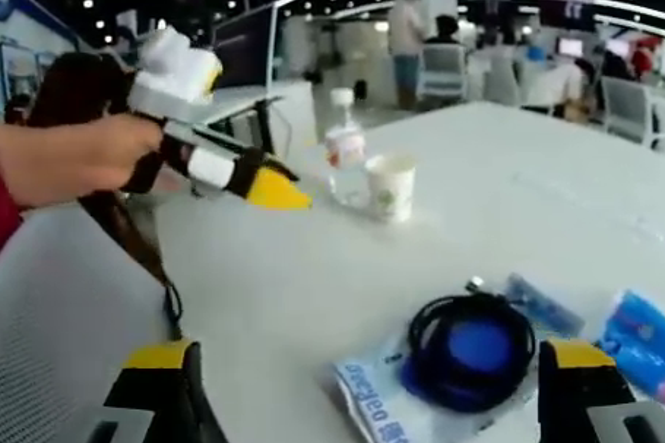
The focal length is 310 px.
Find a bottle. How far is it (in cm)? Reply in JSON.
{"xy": [345, 139], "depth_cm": 44.4}
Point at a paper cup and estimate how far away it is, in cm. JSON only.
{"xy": [390, 171], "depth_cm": 44.3}
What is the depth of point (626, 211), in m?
0.405
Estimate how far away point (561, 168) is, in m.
0.567
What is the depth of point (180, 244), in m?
0.428
